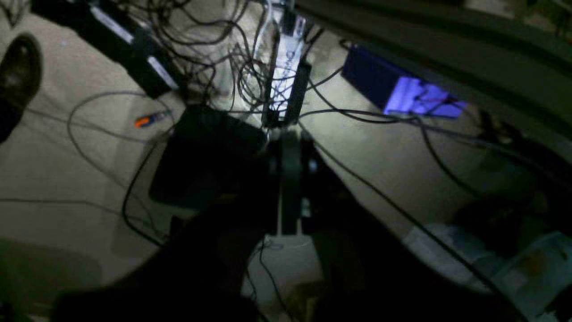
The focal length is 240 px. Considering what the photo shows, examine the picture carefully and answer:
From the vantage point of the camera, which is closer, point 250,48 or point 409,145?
point 250,48

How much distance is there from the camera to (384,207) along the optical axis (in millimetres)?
1325

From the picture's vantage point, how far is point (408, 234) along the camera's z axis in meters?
1.517

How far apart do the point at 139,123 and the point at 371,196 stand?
105.8cm

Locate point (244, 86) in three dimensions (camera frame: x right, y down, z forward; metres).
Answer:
(-0.141, -0.232, 0.733)

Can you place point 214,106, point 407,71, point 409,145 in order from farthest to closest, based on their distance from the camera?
point 409,145, point 214,106, point 407,71

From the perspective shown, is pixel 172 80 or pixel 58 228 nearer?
pixel 172 80

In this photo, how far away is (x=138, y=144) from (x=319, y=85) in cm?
60.9

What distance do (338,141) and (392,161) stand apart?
12.22 inches

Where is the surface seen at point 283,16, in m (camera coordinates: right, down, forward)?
(-0.020, -0.373, 0.611)

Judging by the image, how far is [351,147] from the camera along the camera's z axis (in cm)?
103.6

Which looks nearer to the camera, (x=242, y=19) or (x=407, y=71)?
(x=407, y=71)

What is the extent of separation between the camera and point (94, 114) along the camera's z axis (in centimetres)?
66.5

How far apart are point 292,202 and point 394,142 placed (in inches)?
42.30

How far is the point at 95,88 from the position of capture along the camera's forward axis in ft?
2.067

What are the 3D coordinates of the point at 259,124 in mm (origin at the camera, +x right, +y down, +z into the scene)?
(-105, -133, 819)

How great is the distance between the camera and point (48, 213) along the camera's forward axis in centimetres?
80.2

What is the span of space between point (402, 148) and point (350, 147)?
25.9cm

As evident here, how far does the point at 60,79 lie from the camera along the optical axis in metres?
0.597

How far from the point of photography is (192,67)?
0.669 m

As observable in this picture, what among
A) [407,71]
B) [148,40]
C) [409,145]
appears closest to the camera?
[407,71]

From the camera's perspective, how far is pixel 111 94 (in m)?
0.648

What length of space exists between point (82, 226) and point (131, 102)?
0.541m
